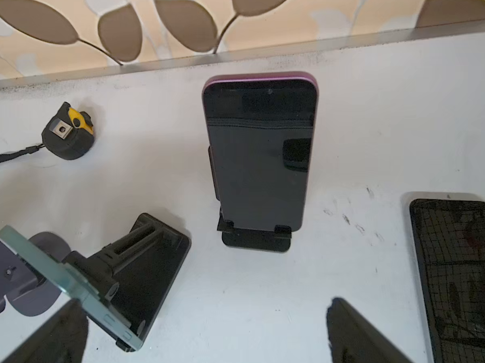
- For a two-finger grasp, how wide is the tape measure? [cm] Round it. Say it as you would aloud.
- Six centimetres
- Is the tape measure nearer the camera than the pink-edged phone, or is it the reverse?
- The pink-edged phone
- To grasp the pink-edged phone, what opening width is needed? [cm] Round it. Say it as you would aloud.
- Seven centimetres
